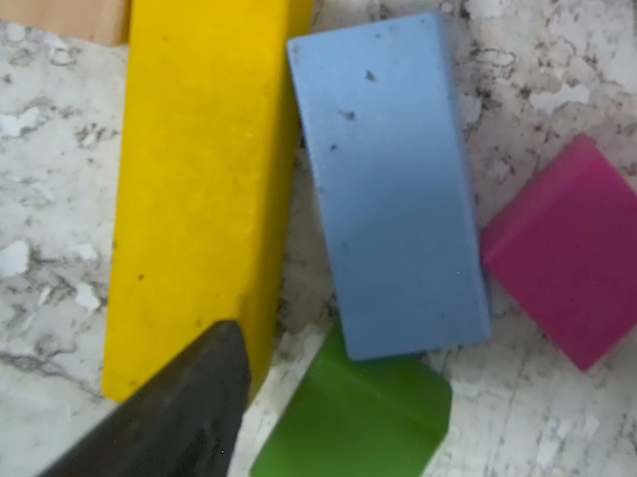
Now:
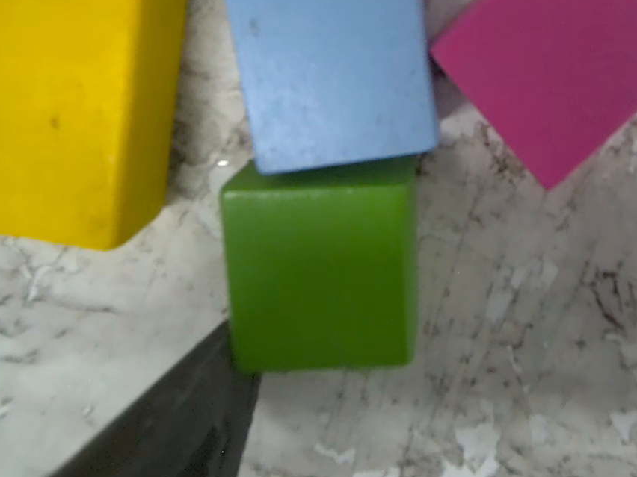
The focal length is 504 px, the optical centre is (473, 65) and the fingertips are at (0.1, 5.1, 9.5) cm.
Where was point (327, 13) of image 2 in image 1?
[400, 236]
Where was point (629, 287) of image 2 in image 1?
out of view
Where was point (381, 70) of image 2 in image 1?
[442, 278]
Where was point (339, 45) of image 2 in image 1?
[409, 259]
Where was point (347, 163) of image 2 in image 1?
[415, 352]
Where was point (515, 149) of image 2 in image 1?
[554, 340]
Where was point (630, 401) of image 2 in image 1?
out of view
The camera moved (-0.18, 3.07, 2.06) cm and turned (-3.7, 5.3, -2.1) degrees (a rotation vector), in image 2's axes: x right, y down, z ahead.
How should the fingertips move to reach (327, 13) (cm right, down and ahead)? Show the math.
In image 1: (400, 236)
Lens distortion: small, but non-square pixels can throw off triangulation
Depth by eye ~ 7.6 cm
Right of the camera = (x - centre x) * depth / focal length = (327 - 473) * 7.6 / 504 = -2.2 cm
Down from the camera = (y - centre y) * depth / focal length = (13 - 65) * 7.6 / 504 = -0.8 cm
Offset = (right, down, depth) - fingertips = (-2.2, -0.8, 7.6) - (0.1, 5.1, 9.5) = (-2.3, -5.9, -1.9) cm
Would the fingertips close on that exact spot? no
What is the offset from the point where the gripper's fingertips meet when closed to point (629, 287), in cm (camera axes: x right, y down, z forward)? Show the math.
In image 1: out of view, so can't triangulate
Depth by eye ~ 10.2 cm
Right of the camera ~ 3.2 cm
Down from the camera ~ 4.2 cm
Offset = (right, down, depth) - fingertips = (3.2, 4.2, 10.2) - (0.1, 5.1, 9.5) = (3.1, -0.9, 0.7) cm
Would the fingertips close on that exact spot? maybe
